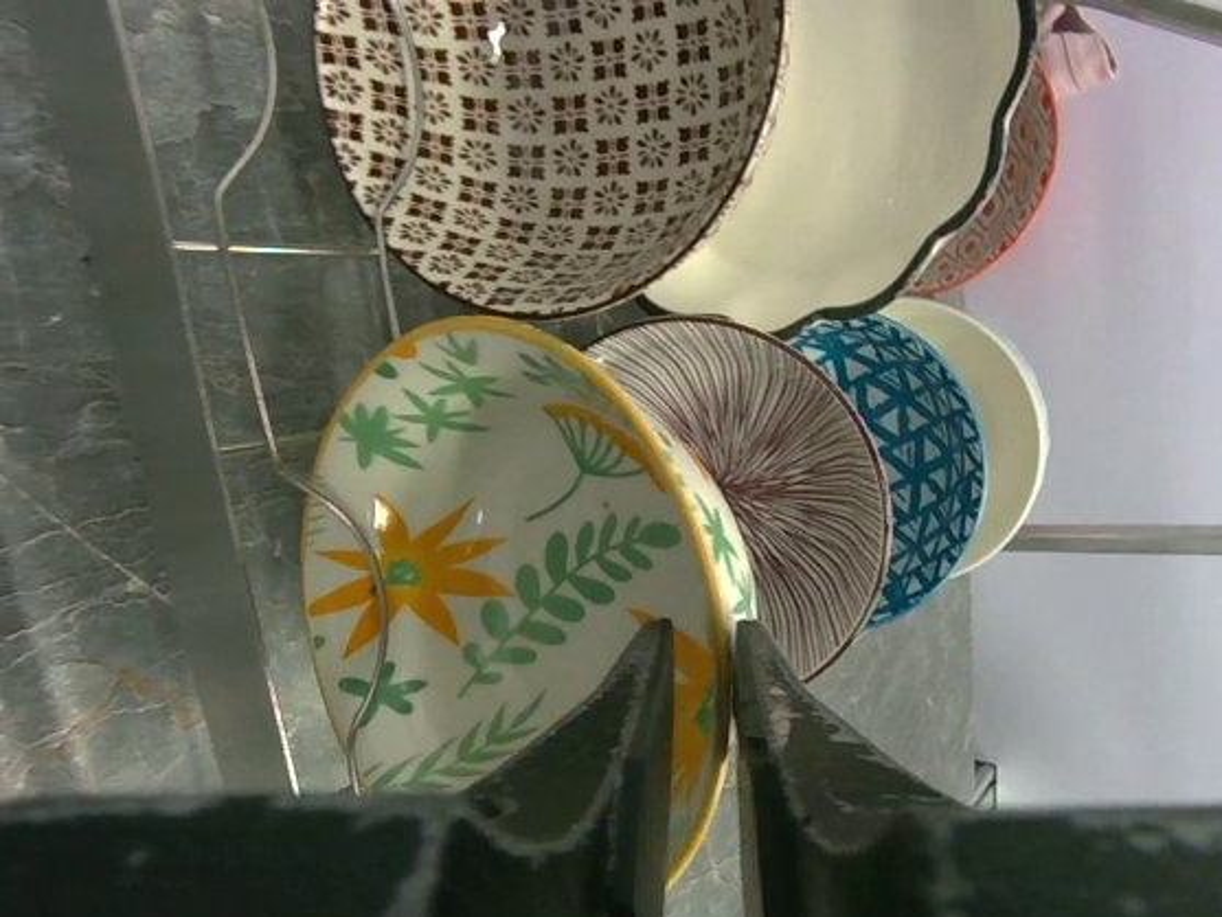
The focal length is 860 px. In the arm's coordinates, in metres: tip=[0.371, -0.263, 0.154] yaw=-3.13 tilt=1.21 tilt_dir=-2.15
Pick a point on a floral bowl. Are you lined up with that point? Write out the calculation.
Floral bowl: at (593, 130)
Where the gripper would land, going straight down: (425, 615)
Offset right in the picture ≈ 0.039 m
Offset up in the picture ≈ 0.121 m
Picture right, in the arm's axes = (cos(yaw), sin(yaw)) = (cos(-3.13), sin(-3.13)) = (-1.000, -0.012)
Picture up, in the arm's axes = (-sin(yaw), cos(yaw)) = (0.012, -1.000)
Move = offset right · picture right + offset up · picture up = 0.039 · (-1.000, -0.012) + 0.121 · (0.012, -1.000) = (-0.038, -0.121) m
Target = tip + move = (0.371, -0.263) + (-0.038, -0.121) = (0.333, -0.384) m
Length of the move = √((-0.038)² + (-0.121)²) = 0.127 m
Lined up (within 0.02 m)? 0.127 ≥ 0.02, so no
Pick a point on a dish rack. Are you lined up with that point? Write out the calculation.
Dish rack: at (119, 198)
Where the gripper would land, going straight down: (425, 615)
Offset right in the picture ≈ -0.038 m
Offset up in the picture ≈ 0.096 m
Picture right, in the arm's axes = (cos(yaw), sin(yaw)) = (cos(-3.13), sin(-3.13)) = (-1.000, -0.012)
Picture up, in the arm's axes = (-sin(yaw), cos(yaw)) = (0.012, -1.000)
Move = offset right · picture right + offset up · picture up = -0.038 · (-1.000, -0.012) + 0.096 · (0.012, -1.000) = (0.039, -0.096) m
Target = tip + move = (0.371, -0.263) + (0.039, -0.096) = (0.410, -0.359) m
Length of the move = √(0.039² + (-0.096)²) = 0.104 m
Lined up (within 0.02 m)? 0.104 ≥ 0.02, so no
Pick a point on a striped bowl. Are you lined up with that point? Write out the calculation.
Striped bowl: at (793, 459)
Where the gripper would land, going straight down: (425, 615)
Offset right in the picture ≈ 0.088 m
Offset up in the picture ≈ 0.038 m
Picture right, in the arm's axes = (cos(yaw), sin(yaw)) = (cos(-3.13), sin(-3.13)) = (-1.000, -0.012)
Picture up, in the arm's axes = (-sin(yaw), cos(yaw)) = (0.012, -1.000)
Move = offset right · picture right + offset up · picture up = 0.088 · (-1.000, -0.012) + 0.038 · (0.012, -1.000) = (-0.088, -0.039) m
Target = tip + move = (0.371, -0.263) + (-0.088, -0.039) = (0.283, -0.302) m
Length of the move = √((-0.088)² + (-0.039)²) = 0.096 m
Lined up (within 0.02 m)? 0.096 ≥ 0.02, so no
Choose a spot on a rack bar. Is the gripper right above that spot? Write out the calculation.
Rack bar: at (99, 126)
Where the gripper would land, going straight down: (425, 615)
Offset right in the picture ≈ -0.042 m
Offset up in the picture ≈ 0.110 m
Picture right, in the arm's axes = (cos(yaw), sin(yaw)) = (cos(-3.13), sin(-3.13)) = (-1.000, -0.012)
Picture up, in the arm's axes = (-sin(yaw), cos(yaw)) = (0.012, -1.000)
Move = offset right · picture right + offset up · picture up = -0.042 · (-1.000, -0.012) + 0.110 · (0.012, -1.000) = (0.043, -0.109) m
Target = tip + move = (0.371, -0.263) + (0.043, -0.109) = (0.414, -0.372) m
Length of the move = √(0.043² + (-0.109)²) = 0.117 m
Lined up (within 0.02 m)? 0.117 ≥ 0.02, so no
